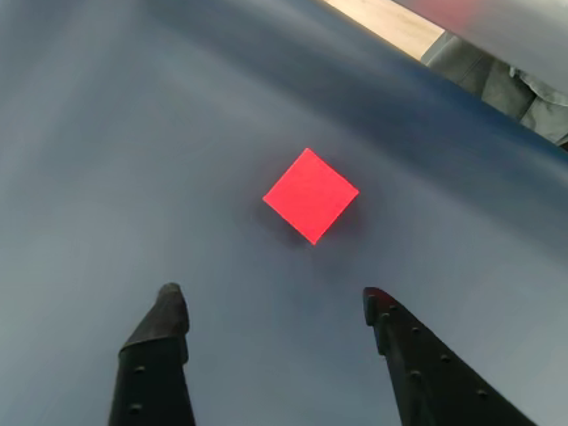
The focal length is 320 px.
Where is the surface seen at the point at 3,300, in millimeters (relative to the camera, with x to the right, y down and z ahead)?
(-142, 44, 176)

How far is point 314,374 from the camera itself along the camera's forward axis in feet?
0.532

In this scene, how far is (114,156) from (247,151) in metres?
0.068

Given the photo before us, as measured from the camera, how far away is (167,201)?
0.553 ft

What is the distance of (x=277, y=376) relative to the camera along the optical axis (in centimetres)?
16.4

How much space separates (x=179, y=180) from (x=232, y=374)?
0.100 meters

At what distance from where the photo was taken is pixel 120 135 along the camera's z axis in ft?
0.560

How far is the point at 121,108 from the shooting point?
170 mm

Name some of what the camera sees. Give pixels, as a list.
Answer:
- cube [312, 194]

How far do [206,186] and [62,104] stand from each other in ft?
0.287

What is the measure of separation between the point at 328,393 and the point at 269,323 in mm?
45

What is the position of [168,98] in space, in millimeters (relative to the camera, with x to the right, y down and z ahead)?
(-59, -59, 168)

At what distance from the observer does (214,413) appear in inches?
6.60

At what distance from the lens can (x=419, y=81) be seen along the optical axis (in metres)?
0.155

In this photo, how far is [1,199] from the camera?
0.176 metres
